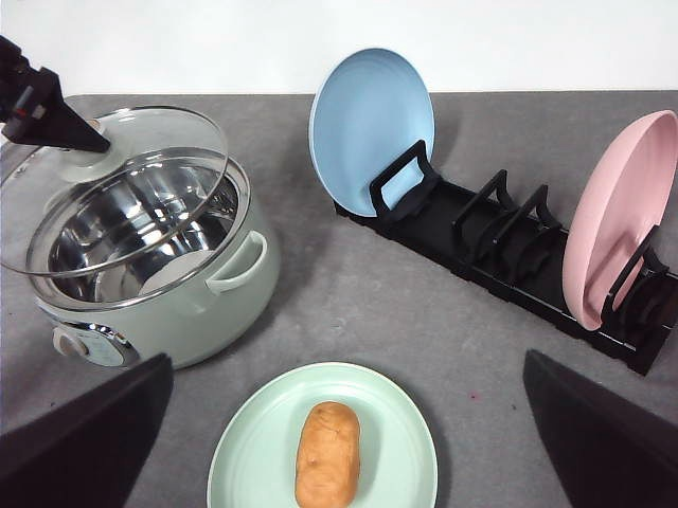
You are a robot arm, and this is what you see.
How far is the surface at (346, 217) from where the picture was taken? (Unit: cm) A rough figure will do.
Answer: That's 65 centimetres.
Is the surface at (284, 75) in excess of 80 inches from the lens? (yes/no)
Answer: No.
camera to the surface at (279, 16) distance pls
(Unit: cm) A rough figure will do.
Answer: I'd say 80 centimetres.
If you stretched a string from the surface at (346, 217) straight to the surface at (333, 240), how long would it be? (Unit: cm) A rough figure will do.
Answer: 4 centimetres or so.
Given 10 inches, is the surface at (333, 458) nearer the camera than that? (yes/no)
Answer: No.
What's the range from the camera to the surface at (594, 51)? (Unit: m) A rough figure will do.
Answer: It's 0.71 metres away.
